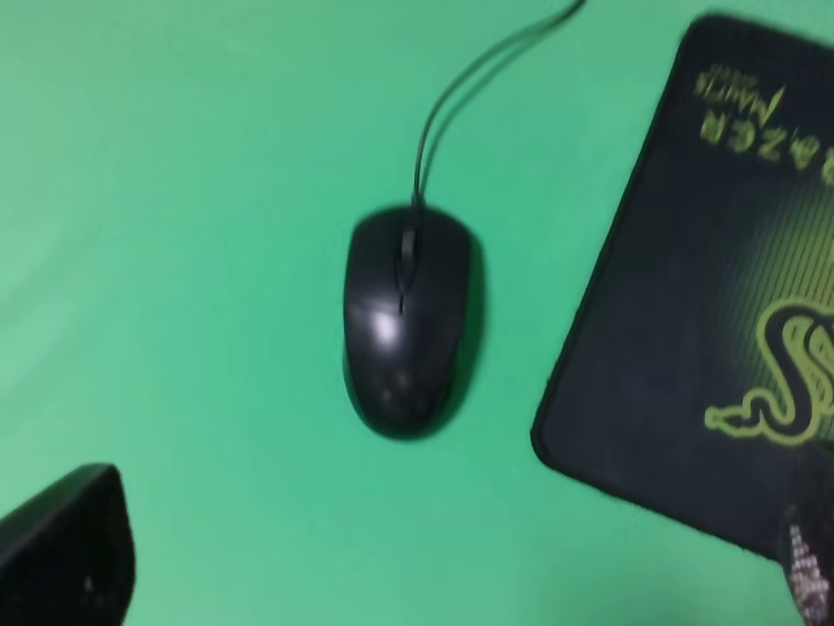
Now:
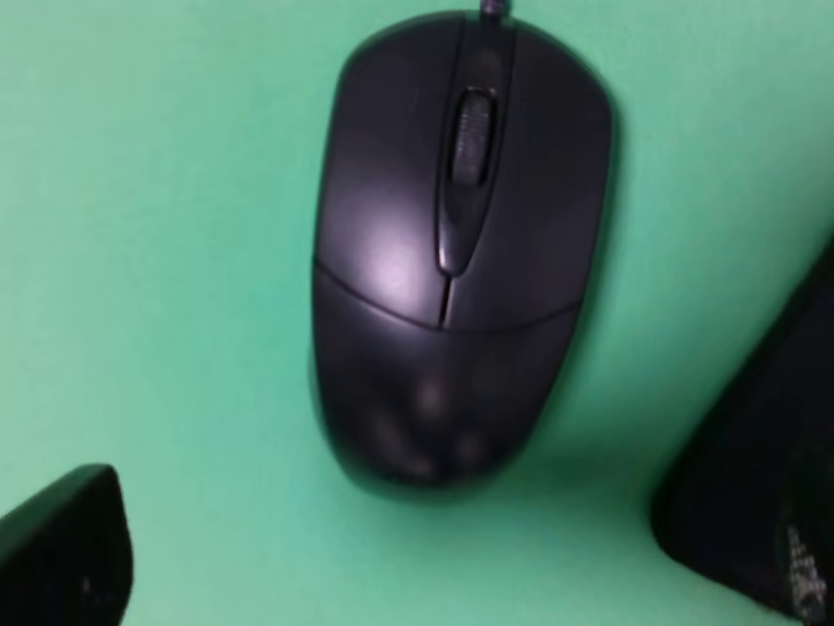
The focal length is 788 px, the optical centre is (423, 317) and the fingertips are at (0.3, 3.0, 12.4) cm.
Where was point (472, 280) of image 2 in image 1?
[413, 295]
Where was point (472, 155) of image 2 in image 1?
[408, 250]
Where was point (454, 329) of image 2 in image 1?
[407, 314]
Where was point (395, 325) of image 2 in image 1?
[380, 316]
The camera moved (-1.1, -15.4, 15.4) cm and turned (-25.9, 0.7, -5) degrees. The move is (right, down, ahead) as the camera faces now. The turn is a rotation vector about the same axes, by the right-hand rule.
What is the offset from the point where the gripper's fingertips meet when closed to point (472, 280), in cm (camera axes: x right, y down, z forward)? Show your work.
In image 1: (413, 295)
Lens distortion: small
Corrected for the turn = (413, 295) rotated by (25.9, -0.7, 5) degrees = (421, -94)
Shift in y = -94 - 280 = -374 px
Pixels from centre = -94 - 317 = -411 px
Depth = (focal length * move down - pixels from centre * move ahead) / shift = (788 * (-15.4) - (-411) * 15.4) / (-374) = (-12135.2 - (-6329.4)) / (-374) = -5805.8 / (-374) = 15.5 cm
Right of the camera = (x - centre x) * depth / focal length = (472 - 423) * 15.5 / 788 = 1.0 cm
Down from the camera = (y - centre y) * depth / focal length = (280 - 317) * 15.5 / 788 = -0.7 cm
From the fingertips = (right, down, depth) - fingertips = (1.0, -0.7, 15.5) - (0.3, 3.0, 12.4) = (0.7, -3.7, 3.1) cm
Would the fingertips close on that exact spot? no
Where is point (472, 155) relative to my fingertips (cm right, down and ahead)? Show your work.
In image 1: (408, 250)
Lens distortion: small
Corrected for the turn = (408, 250) rotated by (25.9, -0.7, 5) degrees = (419, -153)
Shift in y = -153 - 155 = -308 px
Pixels from centre = -153 - 317 = -470 px
Depth = (focal length * move down - pixels from centre * move ahead) / shift = (788 * (-15.4) - (-470) * 15.4) / (-308) = (-12135.2 - (-7238)) / (-308) = -4897.2 / (-308) = 15.9 cm
Right of the camera = (x - centre x) * depth / focal length = (472 - 423) * 15.9 / 788 = 1.0 cm
Down from the camera = (y - centre y) * depth / focal length = (155 - 317) * 15.9 / 788 = -3.3 cm
From the fingertips = (right, down, depth) - fingertips = (1.0, -3.3, 15.9) - (0.3, 3.0, 12.4) = (0.7, -6.3, 3.5) cm
Would the fingertips close on that exact spot? no
